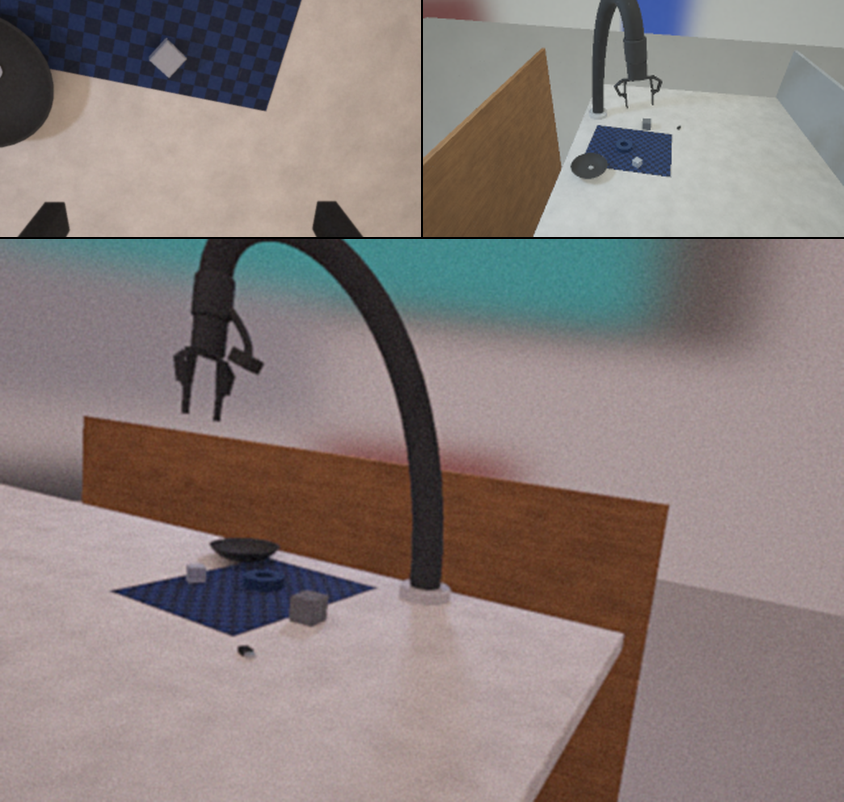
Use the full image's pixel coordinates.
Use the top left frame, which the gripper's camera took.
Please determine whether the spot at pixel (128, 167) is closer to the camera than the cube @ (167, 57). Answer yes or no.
no
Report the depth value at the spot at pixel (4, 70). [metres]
about 0.319 metres
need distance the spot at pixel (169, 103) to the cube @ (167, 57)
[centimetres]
about 6.3 centimetres
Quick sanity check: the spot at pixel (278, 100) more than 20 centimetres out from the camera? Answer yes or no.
yes
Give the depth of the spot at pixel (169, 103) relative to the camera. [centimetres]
about 36.8 centimetres
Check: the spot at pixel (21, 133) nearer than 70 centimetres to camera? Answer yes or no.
yes
